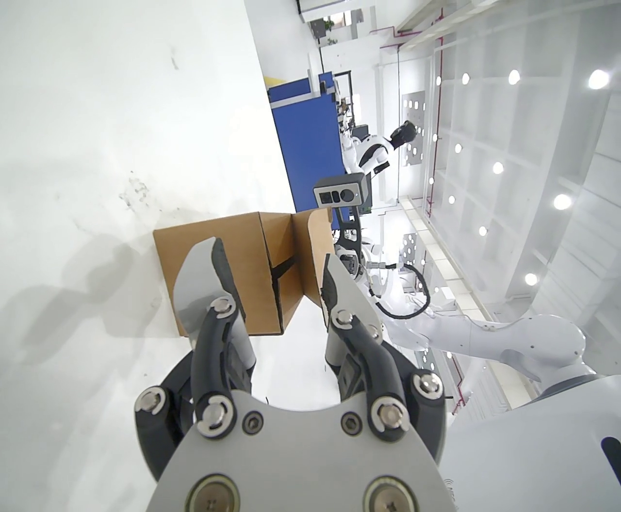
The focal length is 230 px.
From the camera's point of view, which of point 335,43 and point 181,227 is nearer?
point 181,227

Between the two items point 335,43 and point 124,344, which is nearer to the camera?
point 124,344

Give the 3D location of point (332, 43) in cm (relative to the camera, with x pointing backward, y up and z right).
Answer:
(-574.9, 571.3, 76.9)

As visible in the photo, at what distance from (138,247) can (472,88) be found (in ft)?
25.018

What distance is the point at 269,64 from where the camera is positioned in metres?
2.831

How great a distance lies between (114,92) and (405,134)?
2486 mm

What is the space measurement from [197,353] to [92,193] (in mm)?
113

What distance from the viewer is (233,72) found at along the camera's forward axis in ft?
1.001

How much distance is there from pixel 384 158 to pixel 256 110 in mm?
2041

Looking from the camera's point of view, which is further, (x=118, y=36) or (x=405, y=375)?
(x=118, y=36)

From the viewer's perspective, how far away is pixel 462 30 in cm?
487.3

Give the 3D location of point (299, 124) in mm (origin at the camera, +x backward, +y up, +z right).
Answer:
(-942, 566, -14)

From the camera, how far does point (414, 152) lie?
6.671 m

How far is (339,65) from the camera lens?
5.924m

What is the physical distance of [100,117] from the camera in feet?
0.412

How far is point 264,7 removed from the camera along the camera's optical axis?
2784mm

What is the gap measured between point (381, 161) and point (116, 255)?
7.705 feet

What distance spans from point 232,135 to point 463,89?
25.175 feet

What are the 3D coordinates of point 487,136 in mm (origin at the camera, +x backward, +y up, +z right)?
(-5055, 2896, 4245)

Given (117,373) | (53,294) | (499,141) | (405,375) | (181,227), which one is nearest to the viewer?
(405,375)

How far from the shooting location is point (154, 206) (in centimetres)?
16.0

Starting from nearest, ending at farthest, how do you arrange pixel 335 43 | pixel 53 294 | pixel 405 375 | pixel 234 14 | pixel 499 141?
pixel 405 375 < pixel 53 294 < pixel 234 14 < pixel 499 141 < pixel 335 43

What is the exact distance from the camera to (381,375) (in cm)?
7.0
